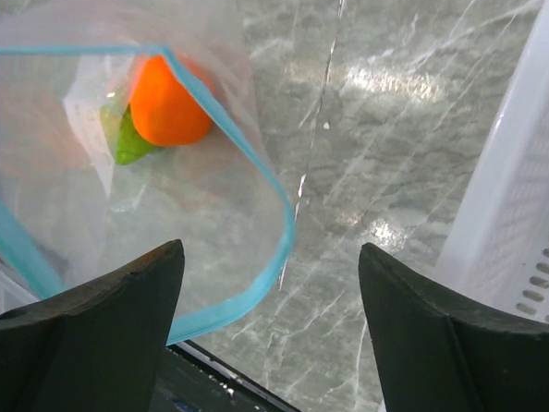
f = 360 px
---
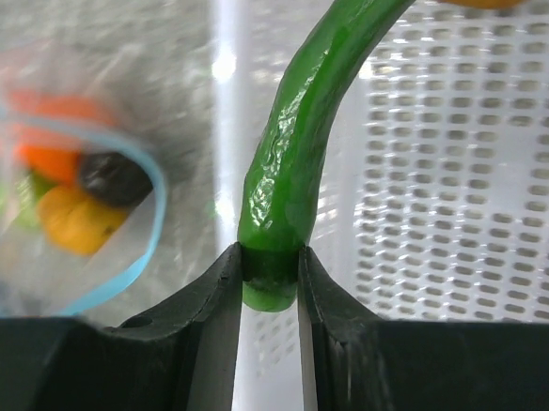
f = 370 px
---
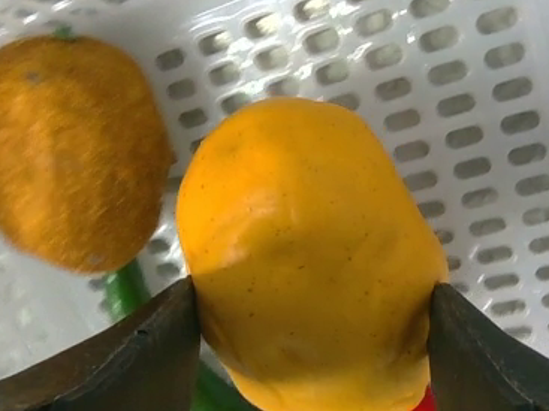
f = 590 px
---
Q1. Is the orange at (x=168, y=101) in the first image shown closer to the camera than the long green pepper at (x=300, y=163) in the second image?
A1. No

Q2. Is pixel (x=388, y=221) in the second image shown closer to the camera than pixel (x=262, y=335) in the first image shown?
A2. Yes

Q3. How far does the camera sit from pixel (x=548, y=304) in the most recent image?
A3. About 17.5 cm

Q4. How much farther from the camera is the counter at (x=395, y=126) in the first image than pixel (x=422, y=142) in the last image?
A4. 8.1 cm

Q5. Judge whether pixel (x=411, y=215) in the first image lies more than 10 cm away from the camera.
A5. Yes

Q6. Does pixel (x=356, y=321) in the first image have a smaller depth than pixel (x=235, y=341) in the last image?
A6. No

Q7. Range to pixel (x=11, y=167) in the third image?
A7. About 16.2 cm

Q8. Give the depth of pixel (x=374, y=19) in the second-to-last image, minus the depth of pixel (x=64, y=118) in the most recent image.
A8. -4.8 cm

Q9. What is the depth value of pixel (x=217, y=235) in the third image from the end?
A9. About 35.2 cm

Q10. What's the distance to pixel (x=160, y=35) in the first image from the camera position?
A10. About 33.2 cm

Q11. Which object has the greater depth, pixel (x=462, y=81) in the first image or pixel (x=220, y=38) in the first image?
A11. Pixel (x=220, y=38) in the first image

